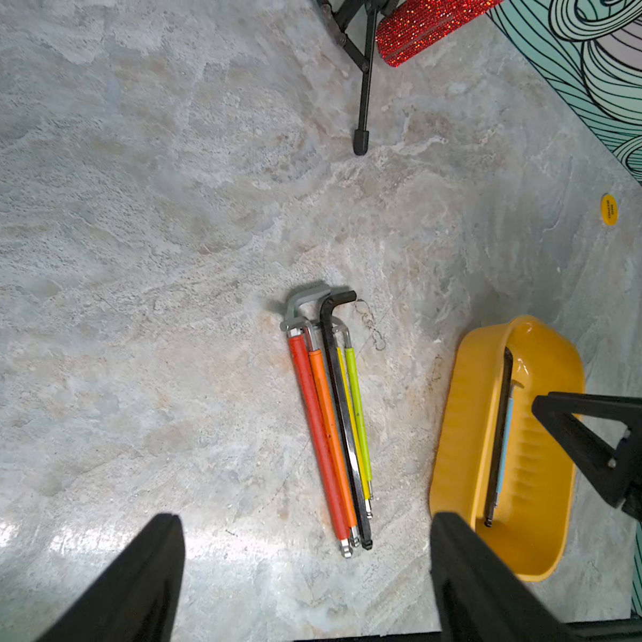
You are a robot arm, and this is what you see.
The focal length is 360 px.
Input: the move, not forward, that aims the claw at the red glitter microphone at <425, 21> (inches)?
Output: 4.0 right / 6.5 up
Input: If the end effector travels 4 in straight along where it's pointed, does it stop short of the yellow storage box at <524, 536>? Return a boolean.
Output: true
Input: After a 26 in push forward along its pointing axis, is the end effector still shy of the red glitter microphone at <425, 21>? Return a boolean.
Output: false
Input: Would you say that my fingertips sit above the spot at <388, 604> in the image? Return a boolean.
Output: true
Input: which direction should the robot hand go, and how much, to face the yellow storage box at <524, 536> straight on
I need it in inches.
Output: 10.0 right / 11.9 down
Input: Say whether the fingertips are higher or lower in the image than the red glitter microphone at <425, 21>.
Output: lower
